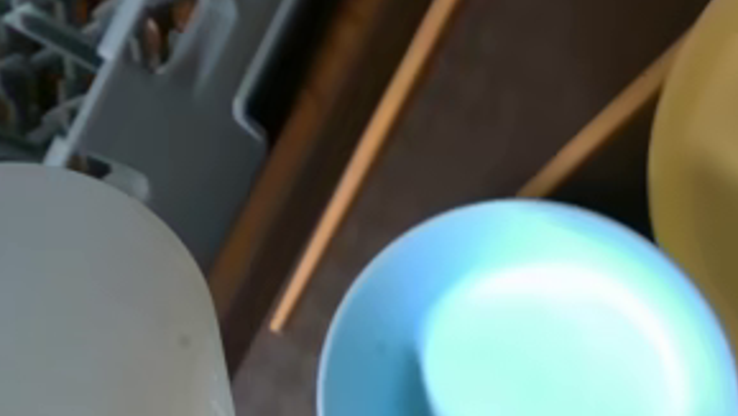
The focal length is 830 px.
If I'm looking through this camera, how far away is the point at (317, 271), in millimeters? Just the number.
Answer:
324
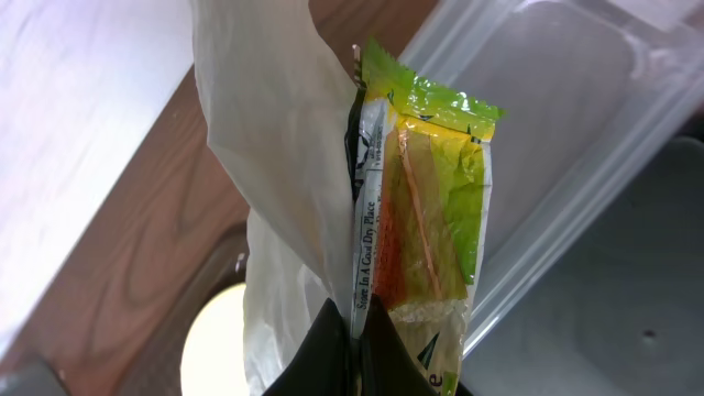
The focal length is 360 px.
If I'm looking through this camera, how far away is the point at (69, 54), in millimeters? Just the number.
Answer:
283
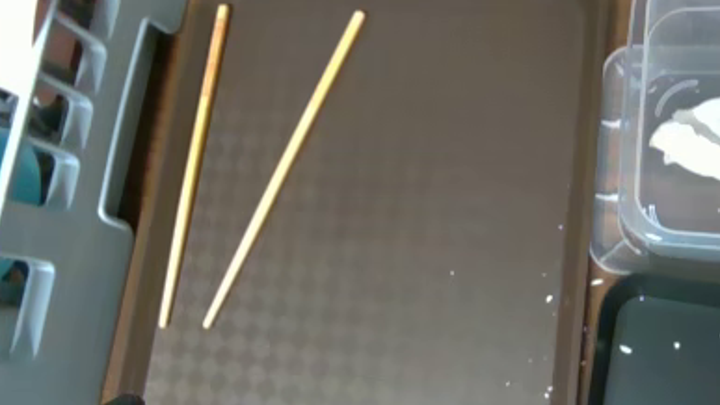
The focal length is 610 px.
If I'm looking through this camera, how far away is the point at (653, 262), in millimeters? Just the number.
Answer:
316
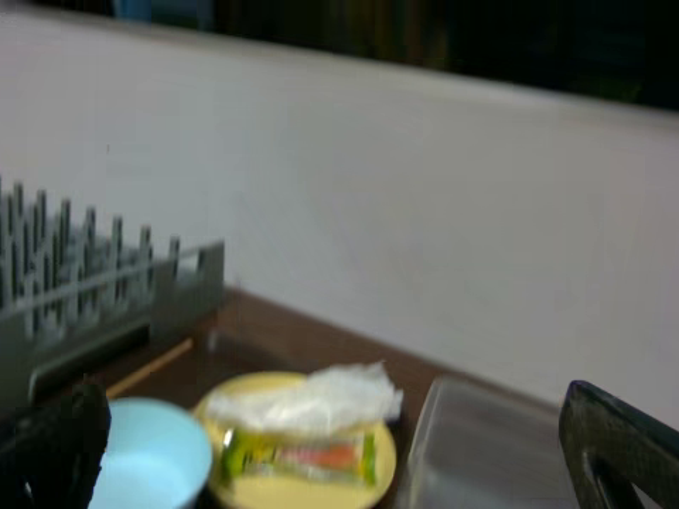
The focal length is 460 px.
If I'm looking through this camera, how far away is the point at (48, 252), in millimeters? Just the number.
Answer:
641
